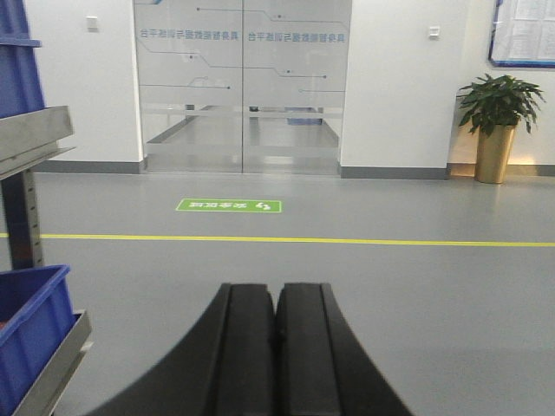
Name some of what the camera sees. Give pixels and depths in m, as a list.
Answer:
- metal rack [34,130]: 0.837 m

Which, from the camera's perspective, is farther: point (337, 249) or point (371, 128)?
point (371, 128)

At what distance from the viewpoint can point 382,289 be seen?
6.444 ft

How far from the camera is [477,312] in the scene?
5.904 feet

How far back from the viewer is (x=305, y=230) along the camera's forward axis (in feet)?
8.639

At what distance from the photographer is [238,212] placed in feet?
9.537

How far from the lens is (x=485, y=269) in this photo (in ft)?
7.137

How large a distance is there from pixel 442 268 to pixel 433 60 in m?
2.113

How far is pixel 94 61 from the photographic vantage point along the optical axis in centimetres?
359.3

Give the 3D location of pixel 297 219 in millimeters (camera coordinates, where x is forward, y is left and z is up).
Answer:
(2798, -180, -195)

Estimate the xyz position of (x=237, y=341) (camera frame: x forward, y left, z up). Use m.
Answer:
(0.099, 0.008, -0.035)

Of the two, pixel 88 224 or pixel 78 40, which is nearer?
pixel 88 224

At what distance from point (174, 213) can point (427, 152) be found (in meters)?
2.290

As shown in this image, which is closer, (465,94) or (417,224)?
(417,224)

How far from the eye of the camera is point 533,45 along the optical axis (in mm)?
3776

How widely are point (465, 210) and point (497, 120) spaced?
1.032 meters

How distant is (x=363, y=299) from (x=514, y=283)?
0.765 metres

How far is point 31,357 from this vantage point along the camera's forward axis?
34.27 inches
